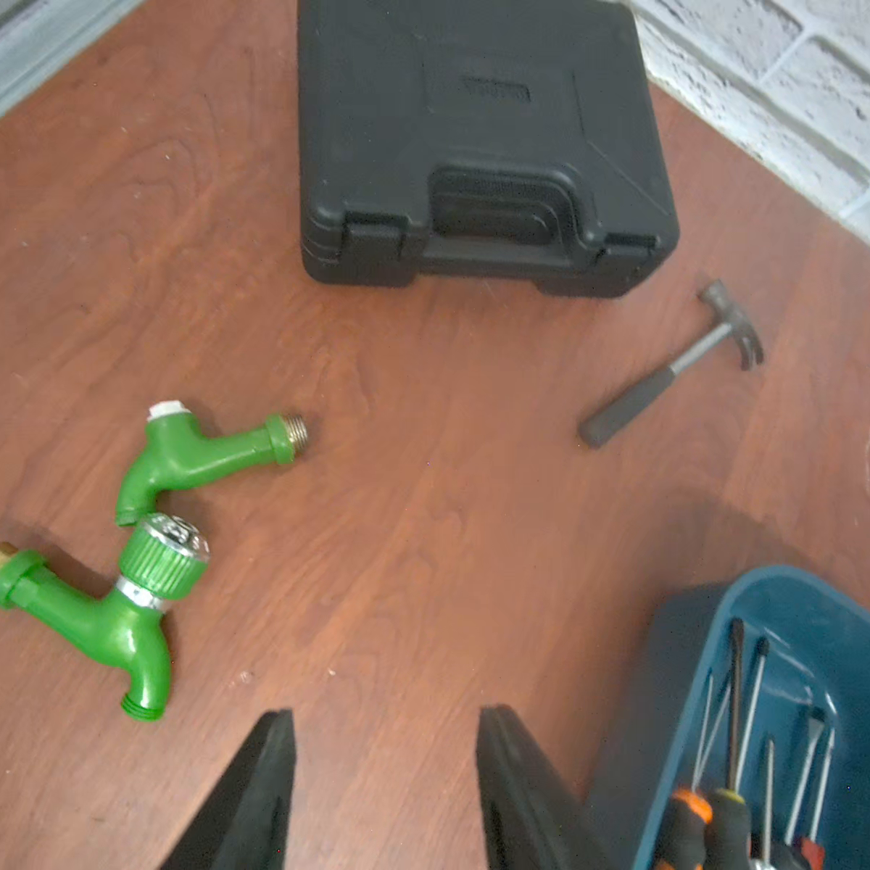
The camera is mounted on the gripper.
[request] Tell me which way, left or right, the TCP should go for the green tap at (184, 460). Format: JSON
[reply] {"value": "left"}
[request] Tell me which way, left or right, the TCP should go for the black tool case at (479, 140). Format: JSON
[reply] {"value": "right"}
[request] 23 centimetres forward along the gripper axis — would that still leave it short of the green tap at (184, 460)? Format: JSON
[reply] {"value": false}
